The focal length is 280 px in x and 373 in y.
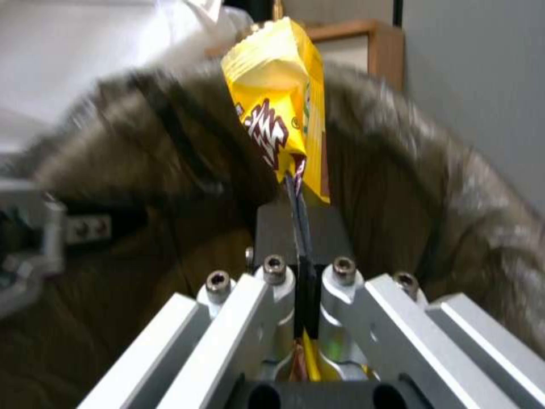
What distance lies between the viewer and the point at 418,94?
670 millimetres

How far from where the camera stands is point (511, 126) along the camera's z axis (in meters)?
0.58

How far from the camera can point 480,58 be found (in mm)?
588

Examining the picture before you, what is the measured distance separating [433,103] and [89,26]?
28.36 inches

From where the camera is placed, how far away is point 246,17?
78.2cm

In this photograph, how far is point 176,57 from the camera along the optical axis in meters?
0.59

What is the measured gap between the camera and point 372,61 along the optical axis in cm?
45.6

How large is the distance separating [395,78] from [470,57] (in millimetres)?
156

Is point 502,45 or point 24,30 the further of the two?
point 502,45

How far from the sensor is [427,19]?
0.63m

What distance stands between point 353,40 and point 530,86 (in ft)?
1.29

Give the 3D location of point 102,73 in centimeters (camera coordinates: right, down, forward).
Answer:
(-30.2, -16.7, 48.4)

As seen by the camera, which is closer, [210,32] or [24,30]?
[24,30]

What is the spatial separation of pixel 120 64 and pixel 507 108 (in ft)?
2.56

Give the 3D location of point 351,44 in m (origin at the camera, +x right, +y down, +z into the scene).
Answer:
(0.128, -0.195, 0.461)

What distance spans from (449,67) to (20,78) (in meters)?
0.80

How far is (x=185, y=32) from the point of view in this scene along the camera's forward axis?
0.61 m

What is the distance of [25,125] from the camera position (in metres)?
0.40

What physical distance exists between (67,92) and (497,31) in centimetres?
80.7

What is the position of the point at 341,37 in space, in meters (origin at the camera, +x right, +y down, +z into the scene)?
(0.113, -0.205, 0.466)
